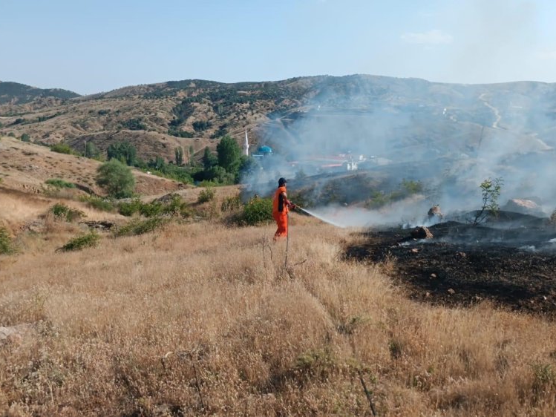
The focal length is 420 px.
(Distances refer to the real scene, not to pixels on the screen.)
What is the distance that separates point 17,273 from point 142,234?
4.58 m

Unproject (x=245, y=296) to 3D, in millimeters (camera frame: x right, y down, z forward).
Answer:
(-391, 1070, 5090)

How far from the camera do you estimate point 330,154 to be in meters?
32.5

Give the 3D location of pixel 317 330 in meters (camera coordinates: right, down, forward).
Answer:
(0.38, 1.16, 3.93)

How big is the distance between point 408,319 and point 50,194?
23.0 metres

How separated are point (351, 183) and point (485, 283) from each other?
13808 mm

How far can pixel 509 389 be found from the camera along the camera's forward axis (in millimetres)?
2818

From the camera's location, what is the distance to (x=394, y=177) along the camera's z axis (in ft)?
63.8

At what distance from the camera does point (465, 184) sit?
641 inches

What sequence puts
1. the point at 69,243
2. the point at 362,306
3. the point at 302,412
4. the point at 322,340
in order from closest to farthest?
1. the point at 302,412
2. the point at 322,340
3. the point at 362,306
4. the point at 69,243

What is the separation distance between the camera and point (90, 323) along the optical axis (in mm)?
4667

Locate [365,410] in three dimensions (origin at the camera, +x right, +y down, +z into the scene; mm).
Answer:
(596, 1370, 2787)

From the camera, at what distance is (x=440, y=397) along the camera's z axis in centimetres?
294

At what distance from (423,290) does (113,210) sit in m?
18.5

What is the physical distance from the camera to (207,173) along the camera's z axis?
43264mm

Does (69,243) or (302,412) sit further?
(69,243)

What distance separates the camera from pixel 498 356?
3.47m

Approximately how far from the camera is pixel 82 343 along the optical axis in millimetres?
4291

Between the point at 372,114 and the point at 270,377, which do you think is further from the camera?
the point at 372,114

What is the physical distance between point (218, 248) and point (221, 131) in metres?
71.1

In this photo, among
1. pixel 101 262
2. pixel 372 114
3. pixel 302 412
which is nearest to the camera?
pixel 302 412

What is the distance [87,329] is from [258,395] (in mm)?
2386

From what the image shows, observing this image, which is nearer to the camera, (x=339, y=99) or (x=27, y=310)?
(x=27, y=310)
